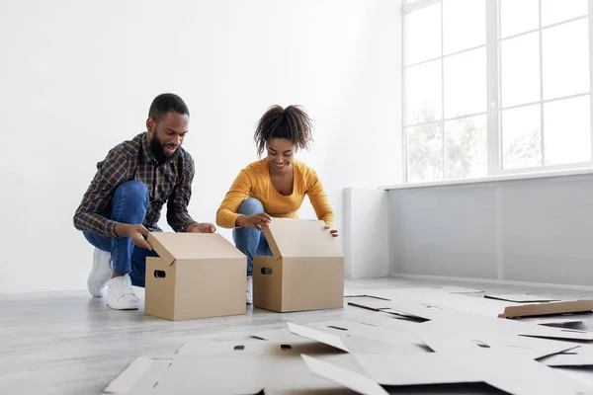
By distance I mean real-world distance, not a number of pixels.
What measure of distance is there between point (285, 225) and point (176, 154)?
0.49m

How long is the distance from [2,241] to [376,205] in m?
2.19

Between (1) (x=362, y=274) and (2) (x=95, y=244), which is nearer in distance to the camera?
(2) (x=95, y=244)

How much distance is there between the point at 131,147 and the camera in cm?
193

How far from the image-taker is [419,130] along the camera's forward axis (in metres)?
3.84

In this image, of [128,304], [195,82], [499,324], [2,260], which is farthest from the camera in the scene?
[195,82]

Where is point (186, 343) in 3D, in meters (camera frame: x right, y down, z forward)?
(-0.24, 0.31, 1.19)

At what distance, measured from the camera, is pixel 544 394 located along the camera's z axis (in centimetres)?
81

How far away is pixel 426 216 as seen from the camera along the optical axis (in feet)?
11.3

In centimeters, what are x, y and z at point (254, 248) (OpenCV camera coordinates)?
(-15, 18, 200)

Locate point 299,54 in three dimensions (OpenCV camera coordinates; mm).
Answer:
(21, -874, 3416)

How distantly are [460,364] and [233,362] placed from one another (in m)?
0.40

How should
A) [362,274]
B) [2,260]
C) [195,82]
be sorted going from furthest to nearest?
[362,274] → [195,82] → [2,260]

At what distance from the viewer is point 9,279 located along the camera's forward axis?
7.75ft

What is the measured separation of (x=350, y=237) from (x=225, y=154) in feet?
3.26

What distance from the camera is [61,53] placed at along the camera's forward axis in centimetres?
255

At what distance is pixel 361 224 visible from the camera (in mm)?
3566

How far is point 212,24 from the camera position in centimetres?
304

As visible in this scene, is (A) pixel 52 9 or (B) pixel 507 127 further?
(B) pixel 507 127

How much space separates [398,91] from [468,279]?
1451 millimetres

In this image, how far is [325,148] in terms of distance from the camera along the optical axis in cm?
349

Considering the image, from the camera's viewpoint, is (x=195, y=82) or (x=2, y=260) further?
(x=195, y=82)

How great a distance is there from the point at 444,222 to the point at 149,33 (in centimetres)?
197
